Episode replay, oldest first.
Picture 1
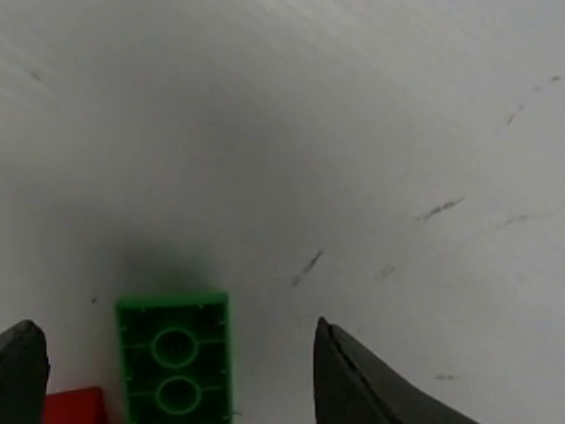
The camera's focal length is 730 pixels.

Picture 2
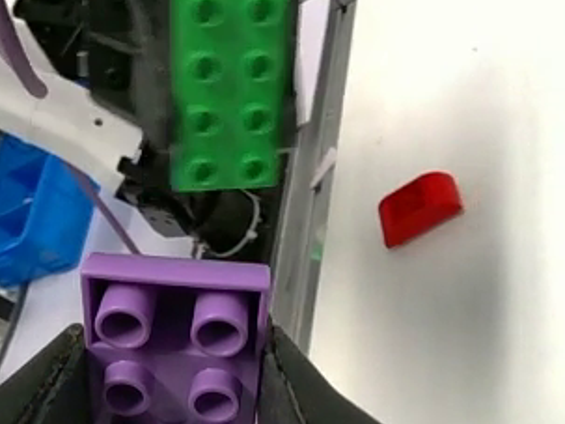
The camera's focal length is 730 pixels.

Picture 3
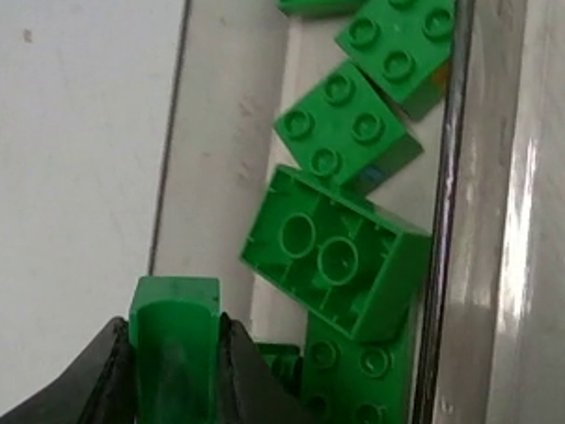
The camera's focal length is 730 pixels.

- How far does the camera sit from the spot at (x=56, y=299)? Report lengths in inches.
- approx. 11.4 inches
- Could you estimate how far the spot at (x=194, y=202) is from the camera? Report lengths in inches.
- approx. 10.5 inches
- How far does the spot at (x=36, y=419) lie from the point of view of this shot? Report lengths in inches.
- approx. 3.5 inches
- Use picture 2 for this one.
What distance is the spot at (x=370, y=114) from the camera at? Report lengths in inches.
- approx. 26.2 inches
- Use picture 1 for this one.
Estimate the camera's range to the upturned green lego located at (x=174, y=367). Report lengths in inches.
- approx. 8.1 inches
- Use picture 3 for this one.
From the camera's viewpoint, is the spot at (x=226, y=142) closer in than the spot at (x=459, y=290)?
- no
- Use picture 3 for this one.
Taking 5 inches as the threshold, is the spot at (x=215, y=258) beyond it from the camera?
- yes
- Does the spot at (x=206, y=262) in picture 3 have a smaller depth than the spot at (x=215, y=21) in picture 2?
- no
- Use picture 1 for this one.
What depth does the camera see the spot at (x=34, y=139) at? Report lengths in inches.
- approx. 7.8 inches
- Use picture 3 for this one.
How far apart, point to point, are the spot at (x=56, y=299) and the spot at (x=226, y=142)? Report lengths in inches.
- approx. 3.8 inches
